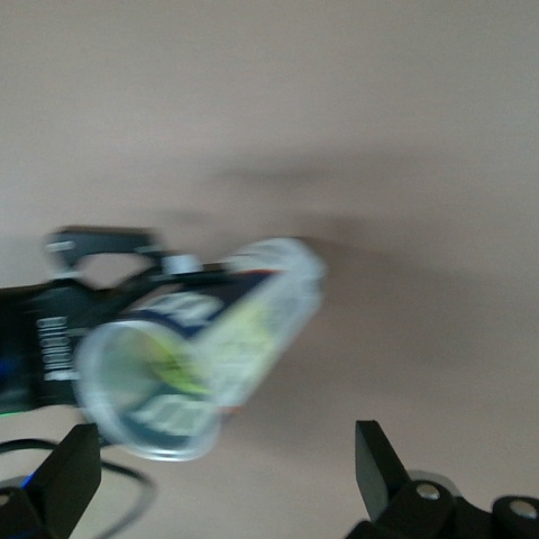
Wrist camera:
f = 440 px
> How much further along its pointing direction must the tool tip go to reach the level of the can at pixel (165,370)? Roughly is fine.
6 centimeters
